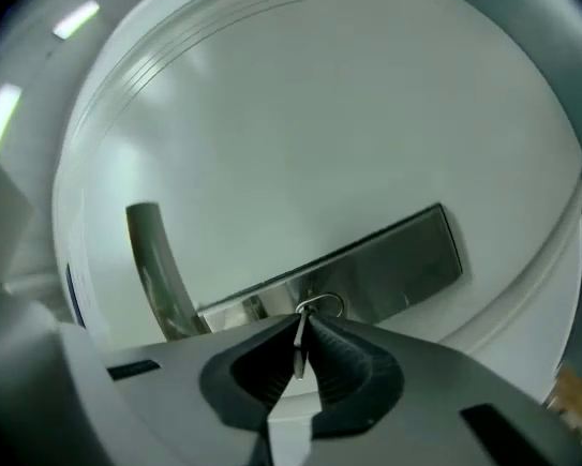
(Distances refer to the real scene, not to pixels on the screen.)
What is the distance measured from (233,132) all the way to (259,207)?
8.8 cm

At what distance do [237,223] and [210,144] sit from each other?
0.09 meters

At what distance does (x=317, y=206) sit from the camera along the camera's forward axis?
5.22 inches

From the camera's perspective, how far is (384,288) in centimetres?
11.6

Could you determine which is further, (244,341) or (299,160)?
(299,160)

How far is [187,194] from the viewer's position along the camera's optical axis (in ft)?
0.49

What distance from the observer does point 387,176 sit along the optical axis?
127 millimetres

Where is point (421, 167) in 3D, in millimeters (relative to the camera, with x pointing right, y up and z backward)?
(126, 65, -124)

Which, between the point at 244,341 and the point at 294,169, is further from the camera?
the point at 294,169

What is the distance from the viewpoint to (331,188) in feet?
0.43

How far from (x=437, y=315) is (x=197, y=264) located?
23.8 cm

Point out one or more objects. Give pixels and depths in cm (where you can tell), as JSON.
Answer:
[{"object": "lock plate", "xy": [388, 266], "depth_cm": 11.7}, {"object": "thin metal key", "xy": [298, 344]}]

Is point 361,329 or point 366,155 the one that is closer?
point 361,329

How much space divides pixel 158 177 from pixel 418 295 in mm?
292

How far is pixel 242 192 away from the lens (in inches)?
5.55

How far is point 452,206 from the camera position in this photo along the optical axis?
4.58 inches

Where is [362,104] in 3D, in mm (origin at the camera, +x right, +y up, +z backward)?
(72, 136, -135)

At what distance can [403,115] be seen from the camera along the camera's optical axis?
0.13m
